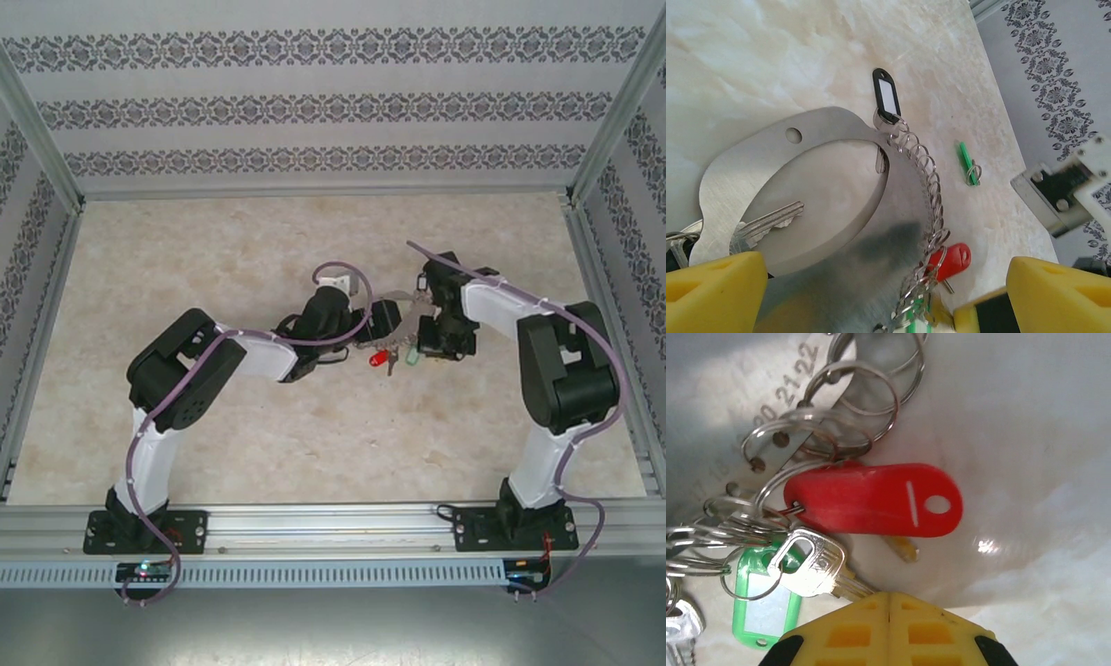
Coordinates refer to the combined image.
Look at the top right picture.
Is the robot's tool lined up with the black tag at column 886, row 94, allowing 1.3 cm of error? Return a boolean.
false
Distance the end effector must still advance to draw level with the black tag at column 886, row 94 (centimetres)?
15.3
